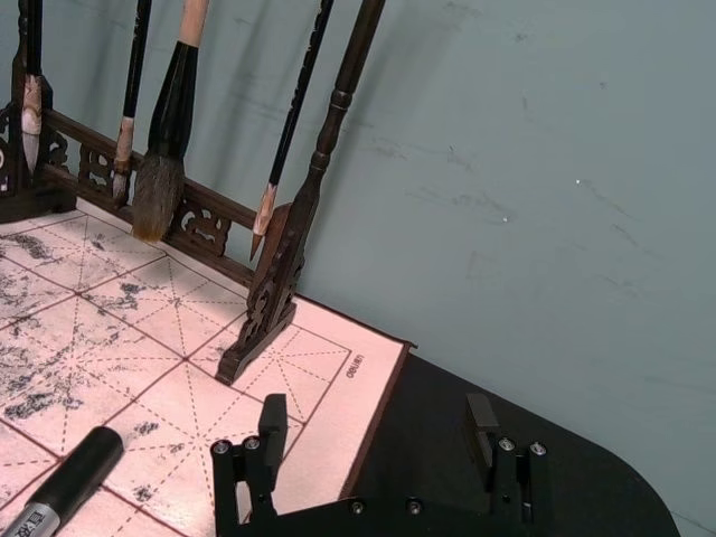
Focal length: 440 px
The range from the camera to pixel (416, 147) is 0.379 meters.
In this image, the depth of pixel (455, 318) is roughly 0.423 meters.
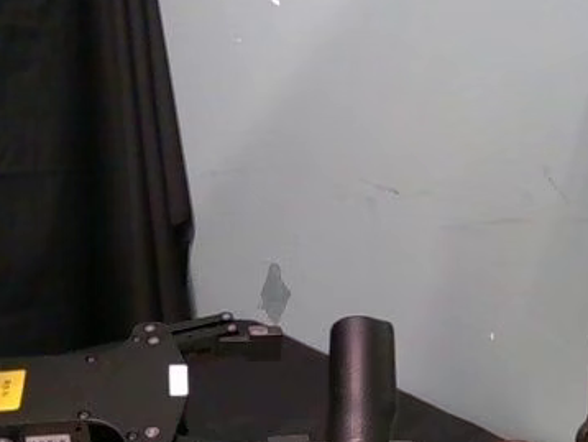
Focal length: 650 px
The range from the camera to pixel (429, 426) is 0.510 meters.
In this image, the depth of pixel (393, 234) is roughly 0.578 meters.
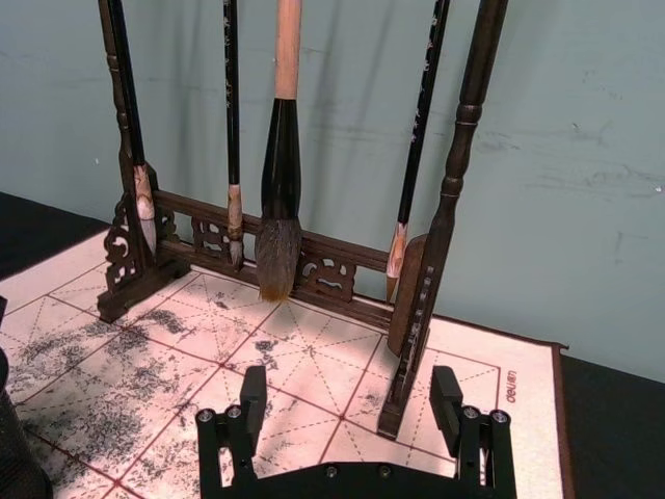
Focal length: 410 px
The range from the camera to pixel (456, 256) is 0.372 meters.
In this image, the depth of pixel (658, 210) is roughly 0.301 meters.
